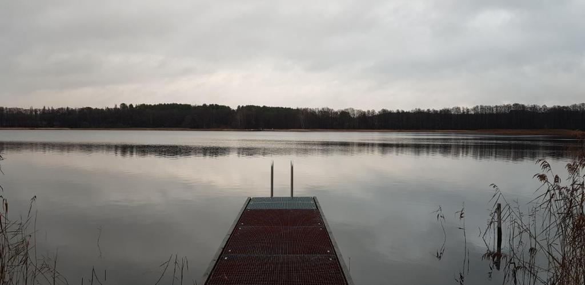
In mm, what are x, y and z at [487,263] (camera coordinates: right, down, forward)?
(3428, 2123, 6445)

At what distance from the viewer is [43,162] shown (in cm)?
1936

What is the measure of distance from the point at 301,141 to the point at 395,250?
126 ft

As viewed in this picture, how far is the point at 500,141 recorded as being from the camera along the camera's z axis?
4597 centimetres

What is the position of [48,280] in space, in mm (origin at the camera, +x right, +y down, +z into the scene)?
(-3633, 2057, 5469)

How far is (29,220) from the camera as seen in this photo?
28.1ft

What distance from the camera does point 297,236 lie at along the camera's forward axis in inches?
261

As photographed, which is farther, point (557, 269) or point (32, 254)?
point (32, 254)

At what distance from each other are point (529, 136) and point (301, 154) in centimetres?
5939

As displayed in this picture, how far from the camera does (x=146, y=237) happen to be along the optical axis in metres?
7.42

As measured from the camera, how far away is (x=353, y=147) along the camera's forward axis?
3300cm

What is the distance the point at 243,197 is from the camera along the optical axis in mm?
11500

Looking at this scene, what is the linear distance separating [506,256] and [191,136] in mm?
57667

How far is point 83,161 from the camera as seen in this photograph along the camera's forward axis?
20.5m

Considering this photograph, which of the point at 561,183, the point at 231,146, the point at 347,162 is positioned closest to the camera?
the point at 561,183

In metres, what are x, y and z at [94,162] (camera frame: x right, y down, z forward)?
(-10.64, 1.09, 19.72)

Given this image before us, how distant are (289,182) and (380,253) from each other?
7.72 m

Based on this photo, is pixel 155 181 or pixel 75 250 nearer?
pixel 75 250

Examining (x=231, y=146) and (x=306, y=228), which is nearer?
(x=306, y=228)

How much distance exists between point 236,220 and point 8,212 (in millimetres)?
5929

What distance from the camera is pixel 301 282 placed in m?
4.66

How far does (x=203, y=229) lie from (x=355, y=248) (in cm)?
336

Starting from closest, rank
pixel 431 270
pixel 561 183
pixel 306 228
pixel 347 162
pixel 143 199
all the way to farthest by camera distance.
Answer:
pixel 431 270 → pixel 306 228 → pixel 143 199 → pixel 561 183 → pixel 347 162
